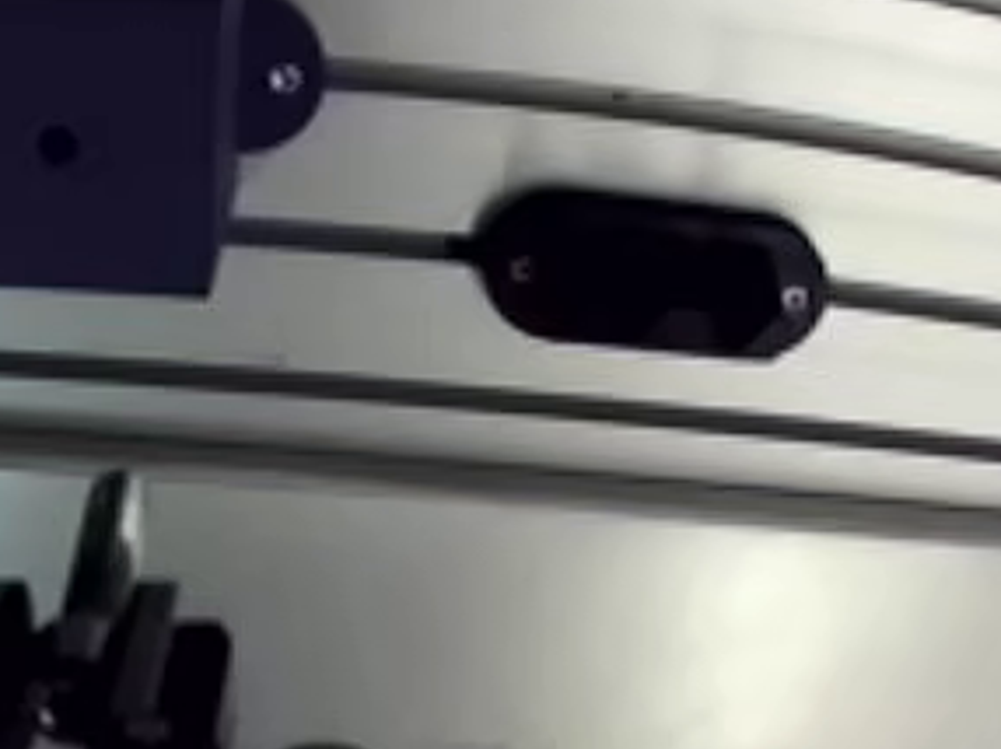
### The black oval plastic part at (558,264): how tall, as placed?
1.4 inches

